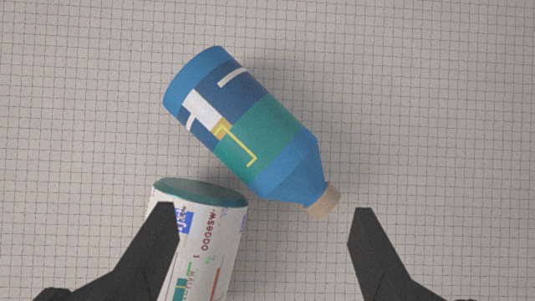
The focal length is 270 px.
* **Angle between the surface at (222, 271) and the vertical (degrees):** 34
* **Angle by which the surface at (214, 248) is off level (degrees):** 35
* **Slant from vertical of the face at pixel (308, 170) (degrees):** 52
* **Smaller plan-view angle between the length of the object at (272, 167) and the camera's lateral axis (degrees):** 44
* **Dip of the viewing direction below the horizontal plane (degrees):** 87
